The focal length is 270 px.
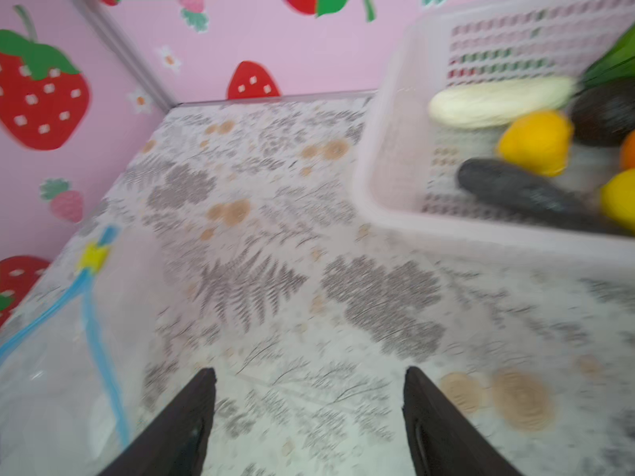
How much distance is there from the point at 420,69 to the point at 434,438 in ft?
1.167

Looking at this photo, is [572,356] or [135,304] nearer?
[572,356]

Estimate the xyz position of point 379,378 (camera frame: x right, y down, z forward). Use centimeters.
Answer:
(5.5, 11.7, 24.2)

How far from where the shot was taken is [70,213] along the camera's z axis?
1.853ft

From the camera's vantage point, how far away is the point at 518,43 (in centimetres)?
28.7

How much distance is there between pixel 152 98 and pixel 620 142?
0.858m

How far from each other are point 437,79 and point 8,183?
74.5 centimetres

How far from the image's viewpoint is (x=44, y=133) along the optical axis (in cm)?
50.8

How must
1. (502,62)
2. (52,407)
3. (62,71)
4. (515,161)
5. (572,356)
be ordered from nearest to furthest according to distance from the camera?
(572,356) → (515,161) → (502,62) → (52,407) → (62,71)

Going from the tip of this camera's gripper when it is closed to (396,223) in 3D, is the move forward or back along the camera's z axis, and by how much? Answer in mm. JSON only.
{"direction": "forward", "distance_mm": 96}

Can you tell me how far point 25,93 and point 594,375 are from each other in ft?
2.844

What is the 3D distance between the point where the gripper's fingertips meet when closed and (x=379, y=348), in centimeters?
17.6

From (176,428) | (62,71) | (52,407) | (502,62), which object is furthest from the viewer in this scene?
(62,71)

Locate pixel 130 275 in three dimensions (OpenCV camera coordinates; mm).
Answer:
(-294, 56, 411)

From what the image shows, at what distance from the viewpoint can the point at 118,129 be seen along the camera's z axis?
61.6cm

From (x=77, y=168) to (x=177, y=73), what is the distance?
297mm

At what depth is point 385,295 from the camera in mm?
274

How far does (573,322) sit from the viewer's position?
0.717 ft

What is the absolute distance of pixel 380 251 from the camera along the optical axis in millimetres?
300

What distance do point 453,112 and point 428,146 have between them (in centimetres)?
4.4

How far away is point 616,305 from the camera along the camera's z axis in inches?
8.45

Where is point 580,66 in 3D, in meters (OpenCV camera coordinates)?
(0.273, -0.167, 0.281)

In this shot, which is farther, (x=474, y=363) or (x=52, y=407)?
(x=52, y=407)

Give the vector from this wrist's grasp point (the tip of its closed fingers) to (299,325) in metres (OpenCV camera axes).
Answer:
(-0.015, 0.039, 0.192)

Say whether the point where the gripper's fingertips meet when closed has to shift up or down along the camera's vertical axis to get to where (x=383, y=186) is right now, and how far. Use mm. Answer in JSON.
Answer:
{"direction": "up", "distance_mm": 91}

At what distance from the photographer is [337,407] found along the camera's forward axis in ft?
0.793

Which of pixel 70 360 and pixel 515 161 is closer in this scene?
pixel 515 161
